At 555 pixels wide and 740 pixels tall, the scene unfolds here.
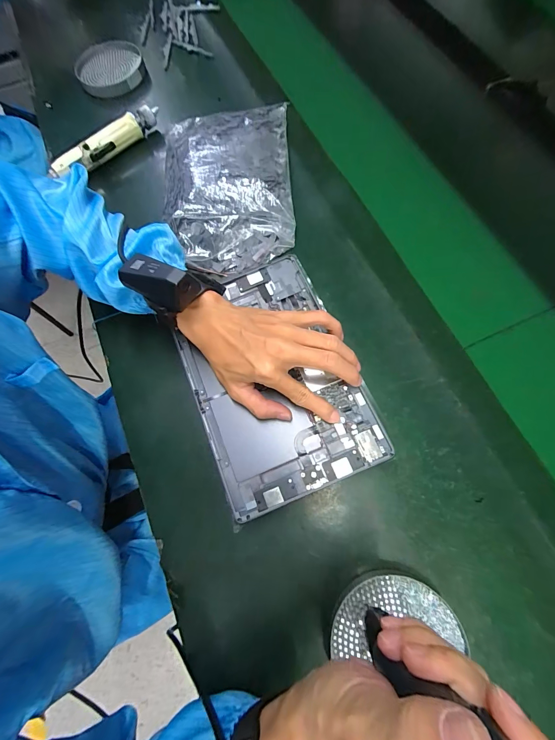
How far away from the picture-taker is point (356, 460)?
0.30 metres

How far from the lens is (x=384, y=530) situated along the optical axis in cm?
30.7

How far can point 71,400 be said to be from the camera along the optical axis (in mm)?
313

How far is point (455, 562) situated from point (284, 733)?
201 mm

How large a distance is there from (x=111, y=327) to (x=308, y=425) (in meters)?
0.28

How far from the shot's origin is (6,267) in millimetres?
272

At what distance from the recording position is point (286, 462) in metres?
0.31

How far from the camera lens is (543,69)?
78.8 centimetres

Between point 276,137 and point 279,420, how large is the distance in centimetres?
40.6

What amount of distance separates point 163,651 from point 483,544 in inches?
41.99

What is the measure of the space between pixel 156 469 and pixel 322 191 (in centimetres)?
43.6

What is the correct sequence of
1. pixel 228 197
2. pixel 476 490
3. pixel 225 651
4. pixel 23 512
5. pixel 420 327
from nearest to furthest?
pixel 23 512 < pixel 225 651 < pixel 476 490 < pixel 420 327 < pixel 228 197

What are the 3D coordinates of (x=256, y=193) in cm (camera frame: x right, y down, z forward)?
(-2.8, -23.8, 42.0)

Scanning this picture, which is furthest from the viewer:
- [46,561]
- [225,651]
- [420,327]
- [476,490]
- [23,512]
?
[420,327]

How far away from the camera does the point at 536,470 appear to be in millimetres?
311

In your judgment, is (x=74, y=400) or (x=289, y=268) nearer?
(x=74, y=400)

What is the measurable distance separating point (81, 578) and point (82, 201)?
35.8cm

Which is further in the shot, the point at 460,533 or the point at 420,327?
the point at 420,327

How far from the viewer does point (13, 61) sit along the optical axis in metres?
0.69

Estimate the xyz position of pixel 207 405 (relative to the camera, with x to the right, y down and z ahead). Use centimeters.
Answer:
(-7.5, 3.9, 33.4)

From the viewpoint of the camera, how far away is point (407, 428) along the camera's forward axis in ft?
1.11

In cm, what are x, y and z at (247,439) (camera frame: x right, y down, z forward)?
(-3.1, 7.2, 32.3)

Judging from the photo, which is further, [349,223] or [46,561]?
[349,223]
